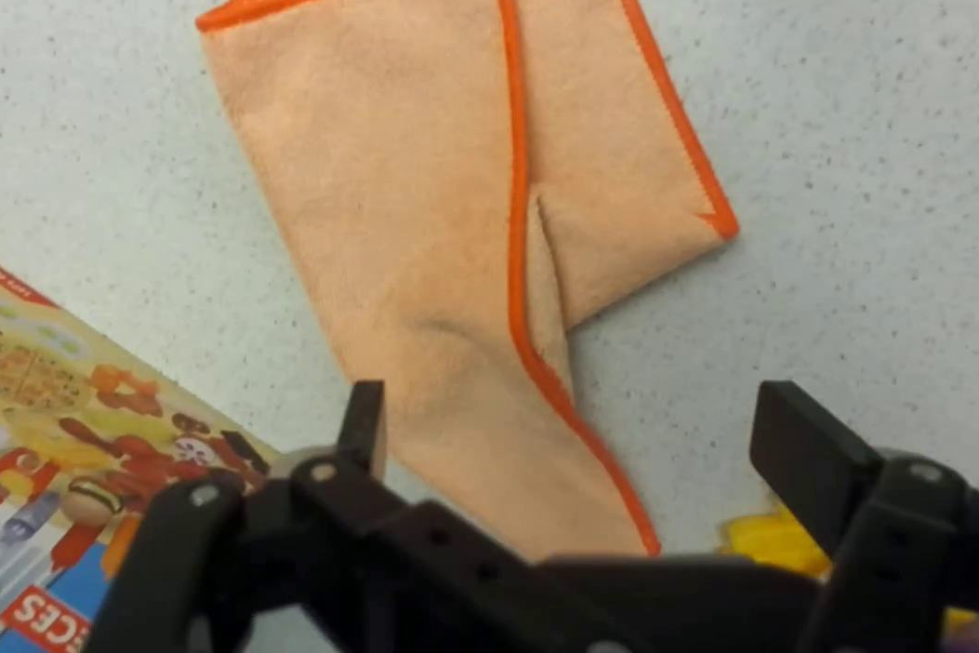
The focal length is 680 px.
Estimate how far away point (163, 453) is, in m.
0.298
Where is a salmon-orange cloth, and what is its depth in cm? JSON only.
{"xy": [477, 156], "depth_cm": 26.7}
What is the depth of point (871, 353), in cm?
26.3
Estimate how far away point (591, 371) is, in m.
0.292
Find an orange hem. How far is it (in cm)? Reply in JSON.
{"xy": [721, 219], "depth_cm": 25.5}
